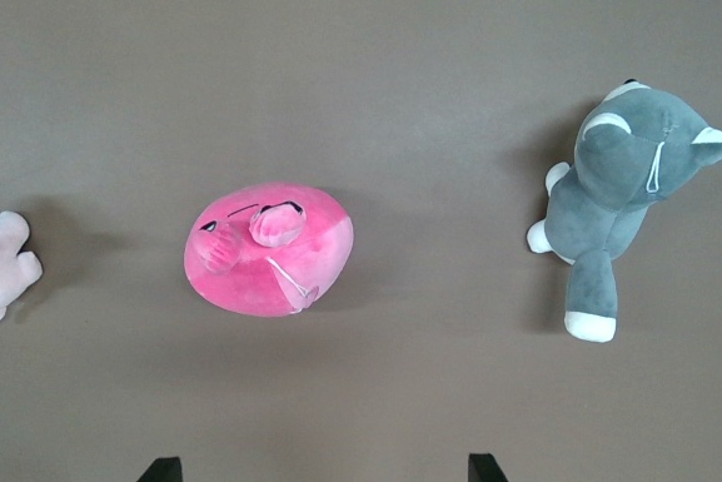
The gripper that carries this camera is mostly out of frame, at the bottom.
required lateral move for the toy near (x=268, y=248) ... Left
the toy near (x=268, y=248) ahead of fingertips along the gripper's pointing direction ... 316 millimetres
wrist cam up-down from the gripper's centerline to the toy near (x=268, y=248) ... Up: 61 millimetres
